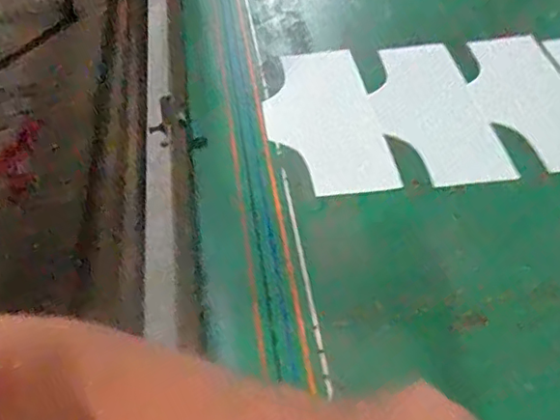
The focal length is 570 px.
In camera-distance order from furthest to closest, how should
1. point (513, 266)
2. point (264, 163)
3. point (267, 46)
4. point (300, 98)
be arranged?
point (267, 46) > point (300, 98) > point (264, 163) > point (513, 266)

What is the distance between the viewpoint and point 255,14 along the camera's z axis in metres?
1.108

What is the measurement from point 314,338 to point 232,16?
28.32 inches

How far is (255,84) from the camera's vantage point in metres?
0.943

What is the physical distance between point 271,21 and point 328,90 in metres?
0.249

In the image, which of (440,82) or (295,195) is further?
(440,82)

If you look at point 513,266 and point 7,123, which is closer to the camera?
point 513,266

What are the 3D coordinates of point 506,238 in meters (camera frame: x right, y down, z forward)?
(0.291, 0.037, 0.725)

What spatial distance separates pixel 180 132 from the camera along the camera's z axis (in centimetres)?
87.9

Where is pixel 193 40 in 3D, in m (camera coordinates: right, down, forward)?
(-0.162, -0.319, 1.076)

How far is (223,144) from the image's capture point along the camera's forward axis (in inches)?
34.87

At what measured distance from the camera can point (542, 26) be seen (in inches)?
41.74

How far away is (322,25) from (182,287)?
2.000 ft

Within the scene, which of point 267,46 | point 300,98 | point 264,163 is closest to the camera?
point 264,163

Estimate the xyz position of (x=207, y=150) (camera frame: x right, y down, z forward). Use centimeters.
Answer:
(-11.1, -9.2, 88.0)

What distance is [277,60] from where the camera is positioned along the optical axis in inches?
40.22

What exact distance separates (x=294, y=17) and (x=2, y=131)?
0.590 meters

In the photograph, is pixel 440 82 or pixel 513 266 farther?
pixel 440 82

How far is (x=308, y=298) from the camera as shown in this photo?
26.44 inches

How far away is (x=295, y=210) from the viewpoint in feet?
2.500

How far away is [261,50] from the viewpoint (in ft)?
3.398

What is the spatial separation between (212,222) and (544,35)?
723mm

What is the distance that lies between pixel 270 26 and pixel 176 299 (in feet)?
1.983
